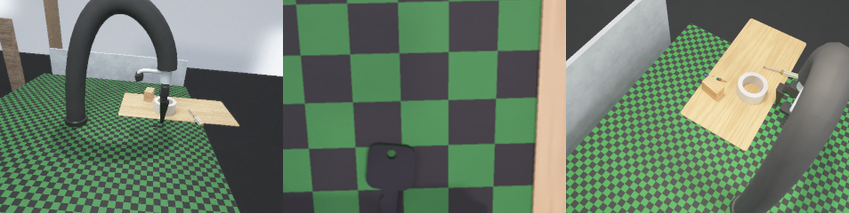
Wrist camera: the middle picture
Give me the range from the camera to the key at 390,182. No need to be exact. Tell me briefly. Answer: The key at 390,182 sits about 21 cm away.
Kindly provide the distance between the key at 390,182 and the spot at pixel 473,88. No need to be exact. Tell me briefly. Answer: 5 cm or so.
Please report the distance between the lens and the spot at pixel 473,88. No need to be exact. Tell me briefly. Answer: I'd estimate 20 cm.
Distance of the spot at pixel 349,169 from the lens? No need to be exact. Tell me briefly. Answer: Somewhere near 21 cm.
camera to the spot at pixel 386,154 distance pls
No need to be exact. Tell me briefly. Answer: Estimated at 21 cm.
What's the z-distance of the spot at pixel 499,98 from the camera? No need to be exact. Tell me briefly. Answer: Close to 21 cm.
